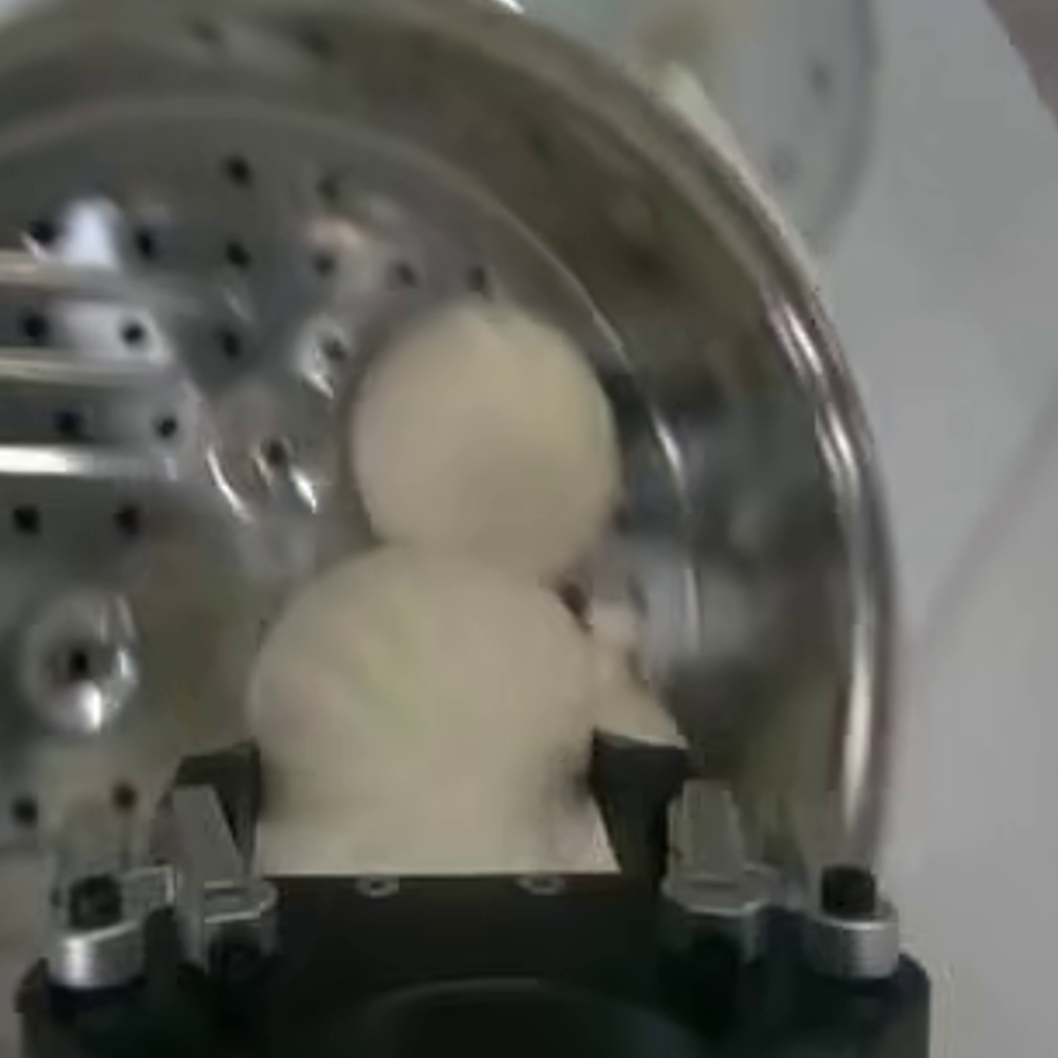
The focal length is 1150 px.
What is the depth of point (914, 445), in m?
0.606
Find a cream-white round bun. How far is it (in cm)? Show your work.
Pixel: (483, 431)
Edge pixels: (360, 402), (619, 466)
Size in pixels = sqrt((619 - 360)**2 + (466 - 402)**2) = 267 px
True size ~ 7.2 cm
Distance = focal length * true size / size in pixels = 1150 * 7.2 / 267 = 31.0 cm
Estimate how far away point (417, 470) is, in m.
0.299
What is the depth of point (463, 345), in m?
0.301
